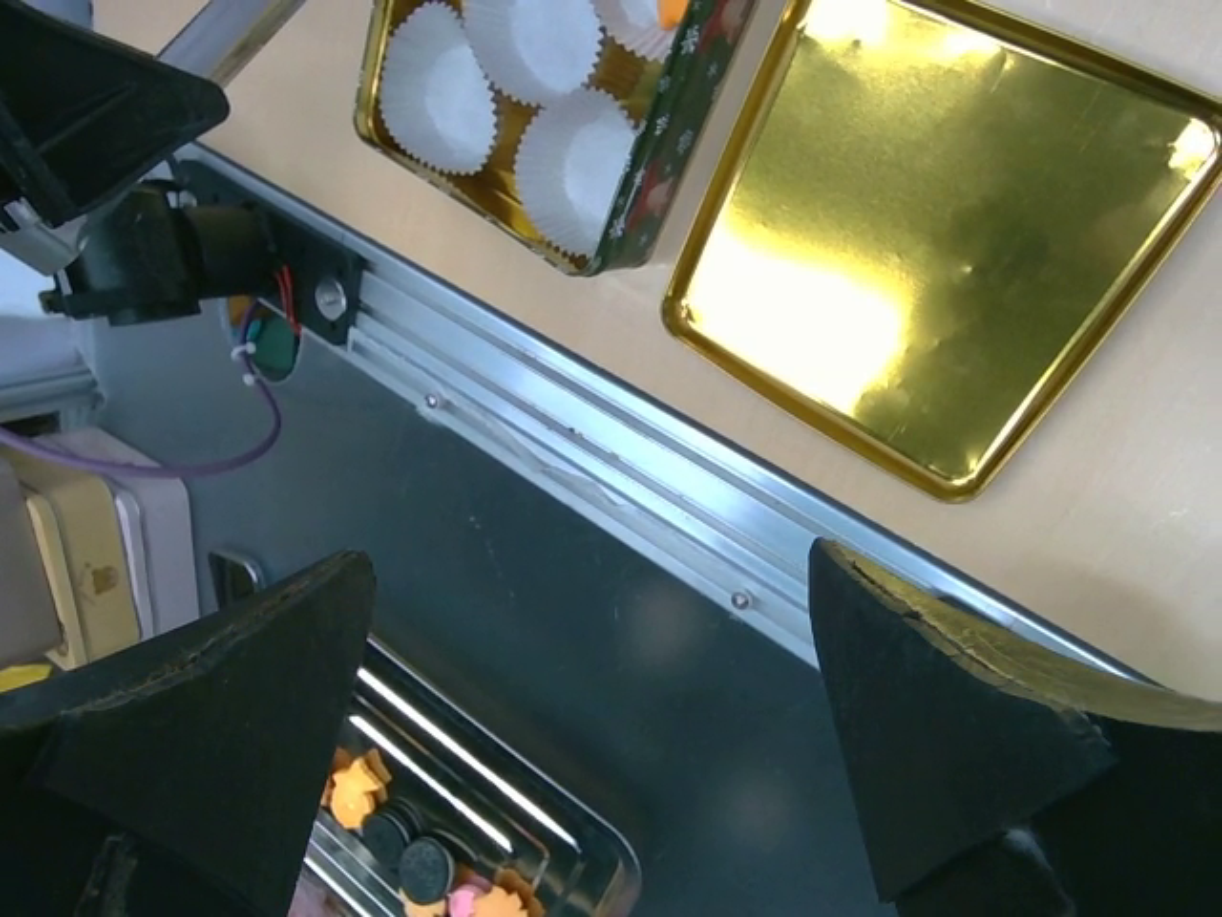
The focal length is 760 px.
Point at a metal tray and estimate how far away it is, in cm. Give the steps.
Location: (951, 190)
Edge pixels: (728, 149), (1119, 316)
Span in pixels = √((1119 - 728)² + (316 - 149)²) = 425 px
Physical span ≈ 17.8 cm
Distance = focal length × physical span / span in pixels = 760 × 17.8 / 425 = 31.8 cm
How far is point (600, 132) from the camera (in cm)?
35.3
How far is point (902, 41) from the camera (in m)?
0.301
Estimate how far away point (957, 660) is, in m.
0.086
